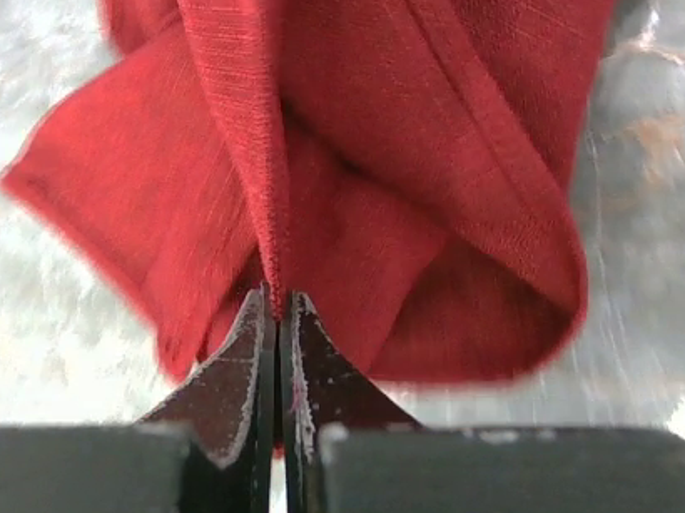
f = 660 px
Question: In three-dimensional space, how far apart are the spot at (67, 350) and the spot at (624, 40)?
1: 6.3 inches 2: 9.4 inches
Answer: 2

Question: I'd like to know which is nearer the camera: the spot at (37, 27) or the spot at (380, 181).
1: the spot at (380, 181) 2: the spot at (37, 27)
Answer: 1

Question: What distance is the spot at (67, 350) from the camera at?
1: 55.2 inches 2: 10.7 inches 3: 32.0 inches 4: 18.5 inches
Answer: 2

